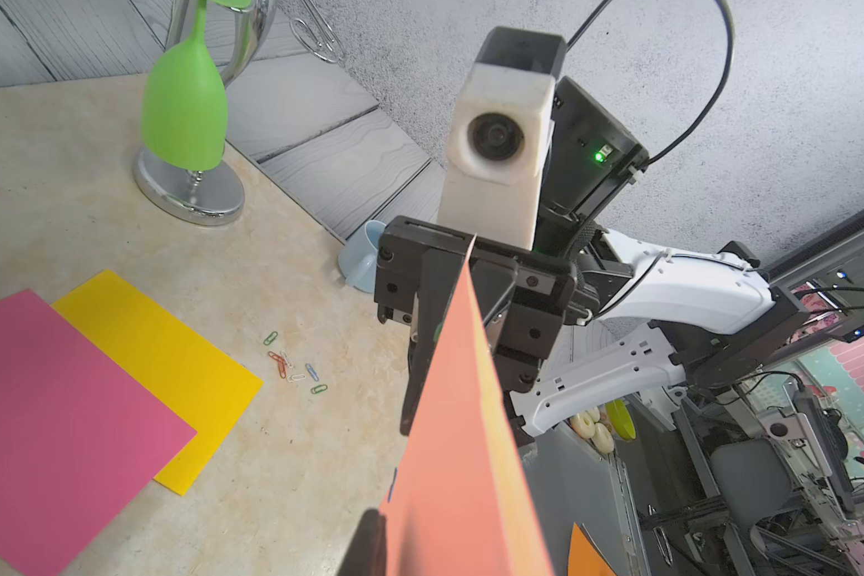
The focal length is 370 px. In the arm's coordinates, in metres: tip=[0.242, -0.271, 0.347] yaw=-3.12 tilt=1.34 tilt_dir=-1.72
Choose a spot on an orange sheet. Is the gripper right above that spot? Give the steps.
Orange sheet: at (468, 569)
Where the gripper would land: (399, 521)
Offset right in the image ≈ -0.008 m, ignoring height (the point only appears right of the landing spot because of the viewpoint)
Offset up in the image ≈ -0.018 m
Image right, in the arm's axes = (cos(yaw), sin(yaw)) = (cos(-3.12), sin(-3.12)) = (-1.000, -0.022)
Image up, in the arm's axes = (-sin(yaw), cos(yaw)) = (0.022, -1.000)
Move = offset right * image right + offset up * image up = -0.008 * (-1.000, -0.022) + (-0.018) * (0.022, -1.000) = (0.008, 0.018) m
New position = tip + move = (0.242, -0.271) + (0.008, 0.018) = (0.250, -0.253) m
Distance to move = sqrt(0.008^2 + 0.018^2) = 0.01970 m
Lined up (within 0.02 m)? 0.01970 < 0.02, so yes
